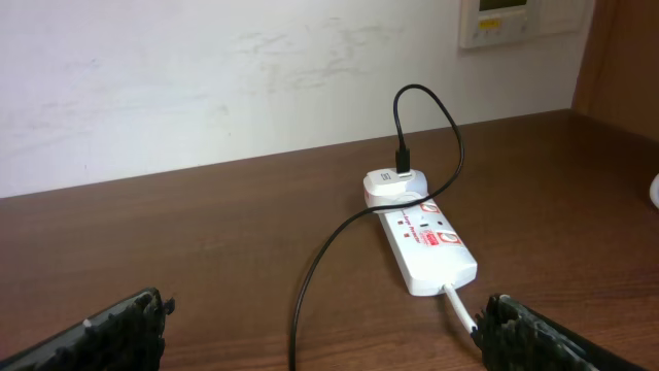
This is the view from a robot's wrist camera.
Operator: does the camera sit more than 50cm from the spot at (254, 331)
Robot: no
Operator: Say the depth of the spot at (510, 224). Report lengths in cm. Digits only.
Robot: 38.3
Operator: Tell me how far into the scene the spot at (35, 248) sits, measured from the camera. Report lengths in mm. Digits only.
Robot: 453
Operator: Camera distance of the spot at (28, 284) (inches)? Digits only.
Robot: 15.2
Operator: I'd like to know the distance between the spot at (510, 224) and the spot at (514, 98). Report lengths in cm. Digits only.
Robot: 35.9
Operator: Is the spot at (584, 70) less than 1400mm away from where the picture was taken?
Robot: yes
